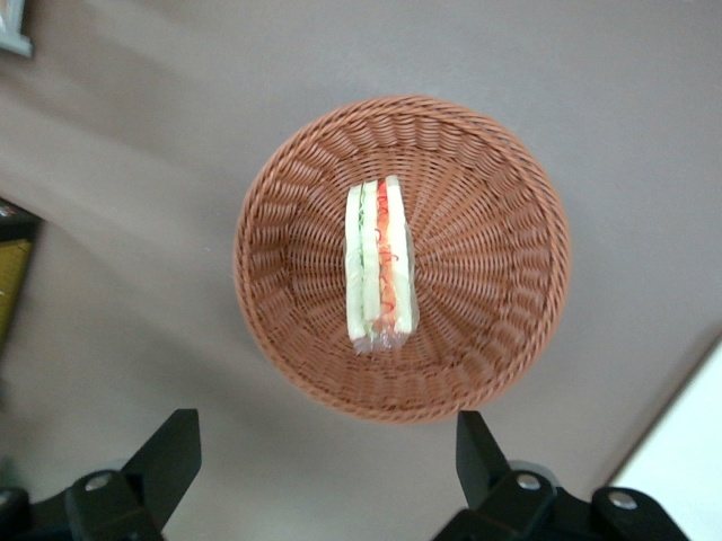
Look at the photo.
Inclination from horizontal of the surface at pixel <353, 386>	55°
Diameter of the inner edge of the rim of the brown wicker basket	27cm
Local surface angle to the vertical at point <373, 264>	48°
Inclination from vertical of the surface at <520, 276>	28°
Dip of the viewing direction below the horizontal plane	77°
